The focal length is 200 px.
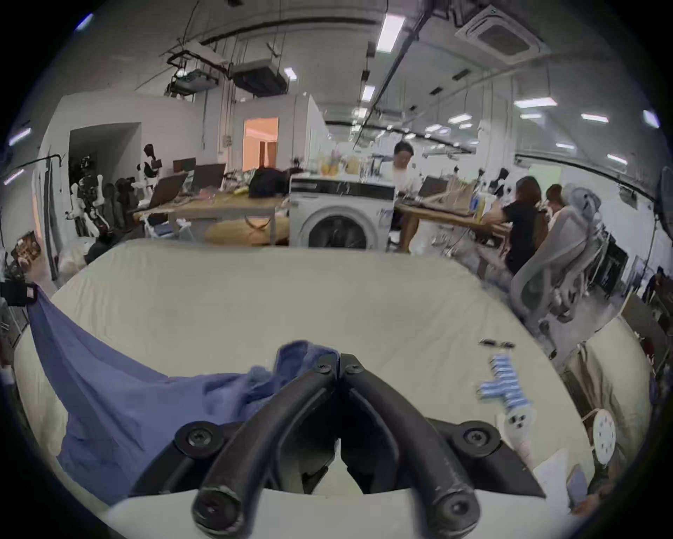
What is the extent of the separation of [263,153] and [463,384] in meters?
6.67

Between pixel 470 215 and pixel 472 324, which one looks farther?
pixel 470 215

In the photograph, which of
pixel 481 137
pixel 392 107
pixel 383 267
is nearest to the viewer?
pixel 383 267

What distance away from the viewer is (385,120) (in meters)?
6.18

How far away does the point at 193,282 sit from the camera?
541mm

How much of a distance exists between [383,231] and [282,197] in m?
0.59

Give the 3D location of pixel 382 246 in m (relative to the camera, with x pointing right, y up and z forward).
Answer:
(0.274, 0.137, 1.145)

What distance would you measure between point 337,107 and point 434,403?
8.42m

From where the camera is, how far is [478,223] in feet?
3.29

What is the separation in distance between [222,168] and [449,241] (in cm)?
323.9

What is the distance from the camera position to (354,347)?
0.40 metres

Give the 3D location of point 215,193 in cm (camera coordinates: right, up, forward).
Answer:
(-77.0, 48.5, 106.4)

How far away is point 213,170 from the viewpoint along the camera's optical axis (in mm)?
1142

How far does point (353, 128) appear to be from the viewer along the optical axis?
637.1 cm

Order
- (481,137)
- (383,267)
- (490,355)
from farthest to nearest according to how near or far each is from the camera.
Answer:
1. (481,137)
2. (383,267)
3. (490,355)

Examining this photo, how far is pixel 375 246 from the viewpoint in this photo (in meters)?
1.16

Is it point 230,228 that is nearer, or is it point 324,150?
point 230,228

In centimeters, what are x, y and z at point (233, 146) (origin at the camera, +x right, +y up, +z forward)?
(-304.4, 367.6, 468.2)

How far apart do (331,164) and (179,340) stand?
45.72 inches

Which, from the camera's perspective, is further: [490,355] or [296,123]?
[296,123]

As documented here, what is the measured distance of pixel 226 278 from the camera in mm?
588

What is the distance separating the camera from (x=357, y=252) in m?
0.85

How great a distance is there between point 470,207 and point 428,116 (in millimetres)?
8090
